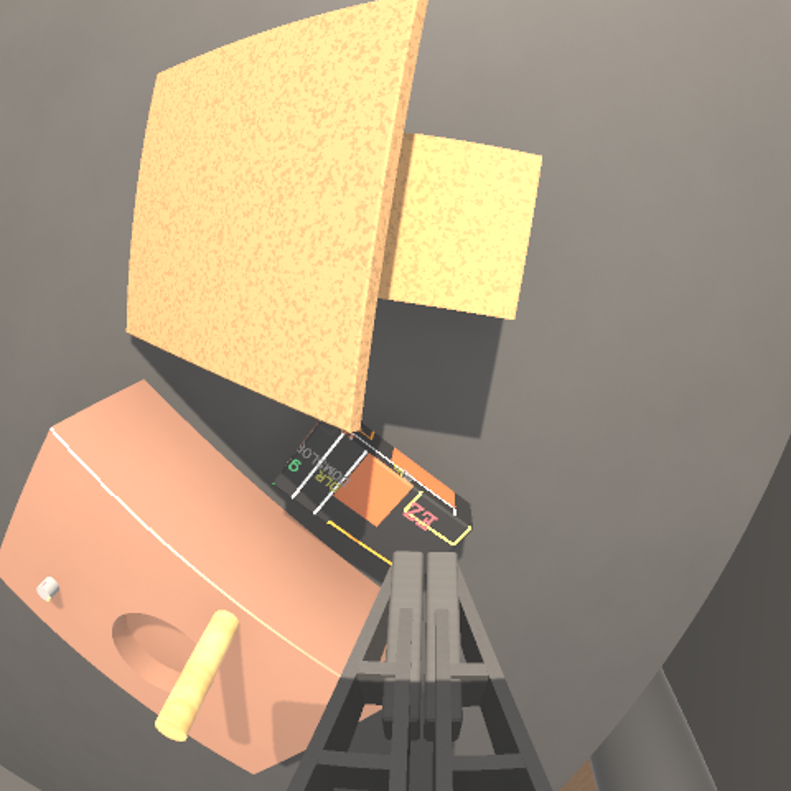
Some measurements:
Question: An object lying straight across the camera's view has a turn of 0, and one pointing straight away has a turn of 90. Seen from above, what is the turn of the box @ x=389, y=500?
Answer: 38°

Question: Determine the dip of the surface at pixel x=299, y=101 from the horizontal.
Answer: 31°

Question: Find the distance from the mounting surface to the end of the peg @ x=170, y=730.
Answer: 4.5 cm

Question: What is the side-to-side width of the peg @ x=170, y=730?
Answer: 0.9 cm

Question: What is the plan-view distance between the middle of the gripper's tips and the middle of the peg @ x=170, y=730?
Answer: 7.3 cm

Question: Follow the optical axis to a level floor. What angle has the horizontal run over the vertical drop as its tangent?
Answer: 17°

